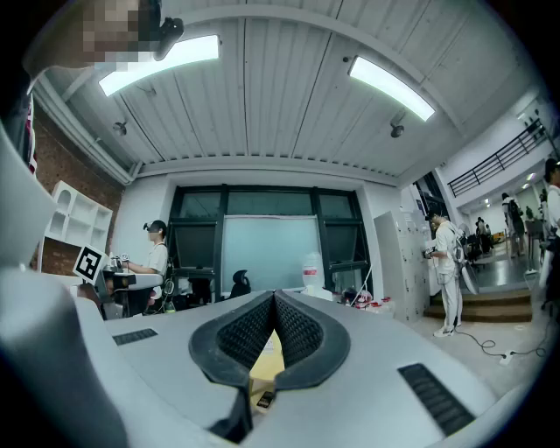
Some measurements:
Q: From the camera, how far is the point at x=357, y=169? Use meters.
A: Estimated at 2.279 meters.
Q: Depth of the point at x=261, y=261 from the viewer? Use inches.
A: I'd say 79.6 inches.
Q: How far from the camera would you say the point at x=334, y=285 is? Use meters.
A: Maybe 2.289 meters.
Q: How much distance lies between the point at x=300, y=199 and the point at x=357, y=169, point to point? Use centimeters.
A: I get 130.9 centimeters.
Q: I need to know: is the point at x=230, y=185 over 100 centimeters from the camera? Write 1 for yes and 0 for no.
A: 1
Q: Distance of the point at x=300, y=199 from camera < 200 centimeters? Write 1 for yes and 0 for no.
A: 0
